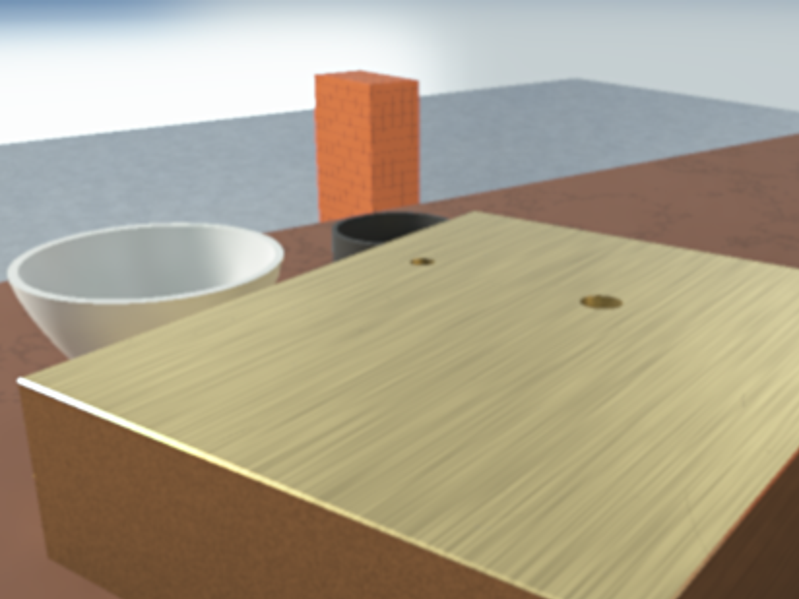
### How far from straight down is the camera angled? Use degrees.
70°

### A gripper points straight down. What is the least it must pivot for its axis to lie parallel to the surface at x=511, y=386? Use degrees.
90°

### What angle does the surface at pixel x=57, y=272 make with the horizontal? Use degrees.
67°

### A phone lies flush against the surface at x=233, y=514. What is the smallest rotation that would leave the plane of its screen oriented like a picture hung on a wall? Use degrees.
0°

